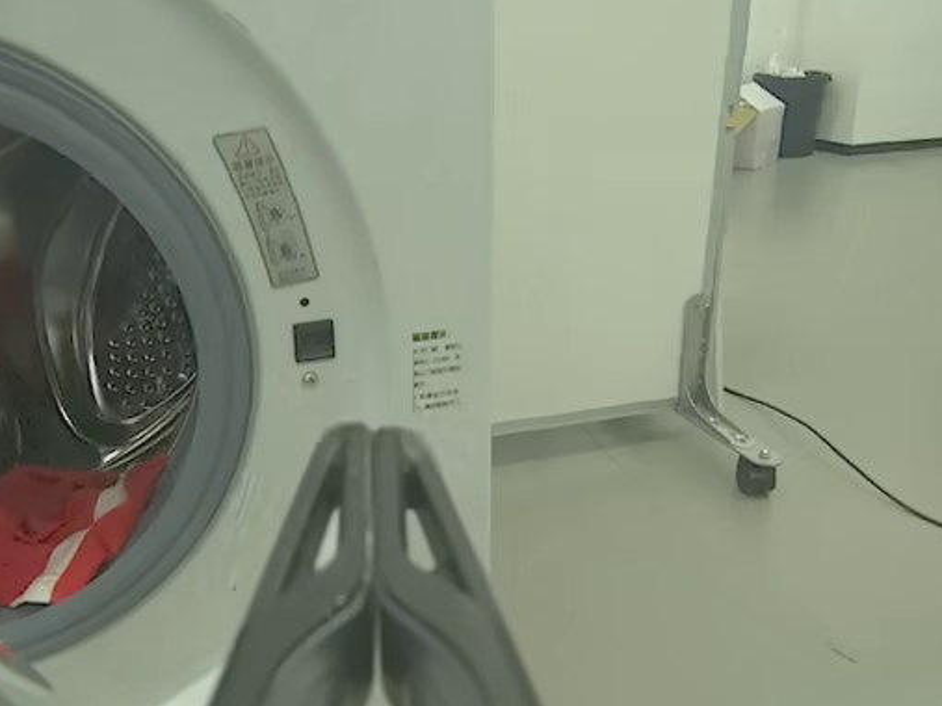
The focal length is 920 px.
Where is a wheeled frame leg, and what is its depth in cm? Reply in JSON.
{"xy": [697, 370], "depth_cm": 120.4}
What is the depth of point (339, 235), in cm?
41.9
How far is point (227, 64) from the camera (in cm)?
38.0
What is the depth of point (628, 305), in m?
1.145
